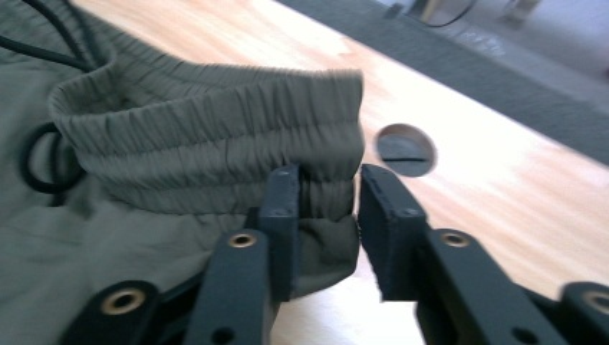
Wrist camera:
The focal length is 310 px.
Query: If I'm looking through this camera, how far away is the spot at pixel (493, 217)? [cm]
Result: 22.4 centimetres
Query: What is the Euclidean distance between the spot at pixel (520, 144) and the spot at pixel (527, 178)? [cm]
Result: 3.4 centimetres
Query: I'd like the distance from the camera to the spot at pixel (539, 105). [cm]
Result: 123.8 centimetres
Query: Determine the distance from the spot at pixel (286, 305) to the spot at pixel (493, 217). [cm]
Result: 15.9 centimetres
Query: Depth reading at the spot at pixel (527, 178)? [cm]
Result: 24.3 centimetres
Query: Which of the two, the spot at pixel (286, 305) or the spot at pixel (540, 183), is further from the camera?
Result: the spot at pixel (540, 183)
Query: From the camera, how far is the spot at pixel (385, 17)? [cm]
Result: 141.6 centimetres
